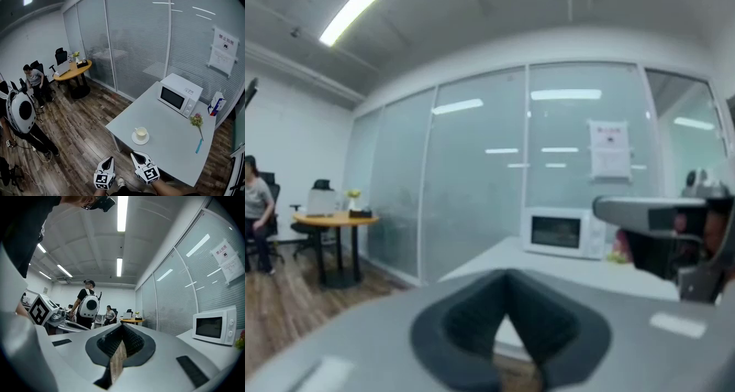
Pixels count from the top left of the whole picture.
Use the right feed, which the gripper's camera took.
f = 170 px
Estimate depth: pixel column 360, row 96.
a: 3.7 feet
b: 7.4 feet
b
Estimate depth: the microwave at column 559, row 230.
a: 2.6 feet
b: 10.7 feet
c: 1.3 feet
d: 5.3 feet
a
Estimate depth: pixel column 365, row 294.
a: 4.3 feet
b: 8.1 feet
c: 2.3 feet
a
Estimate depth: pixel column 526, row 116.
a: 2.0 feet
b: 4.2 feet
b
